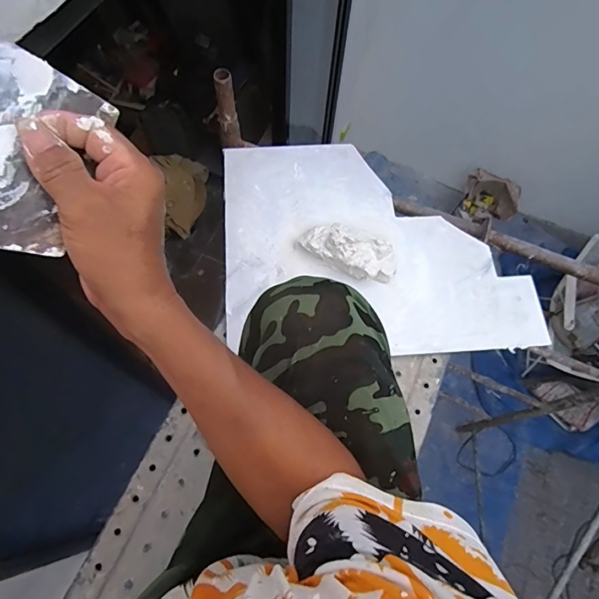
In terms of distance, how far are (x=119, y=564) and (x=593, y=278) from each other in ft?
3.446

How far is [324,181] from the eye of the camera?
0.927 m

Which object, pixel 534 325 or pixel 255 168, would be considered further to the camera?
pixel 255 168

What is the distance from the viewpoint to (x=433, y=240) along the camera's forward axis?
86.1 cm

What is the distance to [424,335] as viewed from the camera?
785 millimetres

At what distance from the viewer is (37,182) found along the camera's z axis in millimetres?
249

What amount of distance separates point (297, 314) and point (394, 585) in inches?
8.94

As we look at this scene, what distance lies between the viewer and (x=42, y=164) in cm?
24.2

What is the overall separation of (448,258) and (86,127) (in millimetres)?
731

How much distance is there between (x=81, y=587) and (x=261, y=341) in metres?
0.551

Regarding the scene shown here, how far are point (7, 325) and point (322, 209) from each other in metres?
1.008

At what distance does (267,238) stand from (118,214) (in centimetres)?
62.8

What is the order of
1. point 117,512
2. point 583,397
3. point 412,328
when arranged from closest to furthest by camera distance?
point 117,512, point 412,328, point 583,397

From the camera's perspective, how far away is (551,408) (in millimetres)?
1657

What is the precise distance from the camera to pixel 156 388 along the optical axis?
1551mm

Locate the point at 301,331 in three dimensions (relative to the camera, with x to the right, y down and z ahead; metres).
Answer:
(0.002, 0.027, 0.360)

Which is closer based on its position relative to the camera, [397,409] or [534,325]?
[397,409]

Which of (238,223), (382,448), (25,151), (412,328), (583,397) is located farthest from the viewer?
(583,397)

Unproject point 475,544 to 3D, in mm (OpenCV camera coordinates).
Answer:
(116, 161, 276)

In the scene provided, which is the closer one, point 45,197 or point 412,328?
point 45,197

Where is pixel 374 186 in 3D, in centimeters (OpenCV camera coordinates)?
(16.4, -24.8, 91.9)

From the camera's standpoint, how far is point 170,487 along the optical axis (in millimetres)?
677

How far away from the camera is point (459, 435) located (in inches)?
104.53
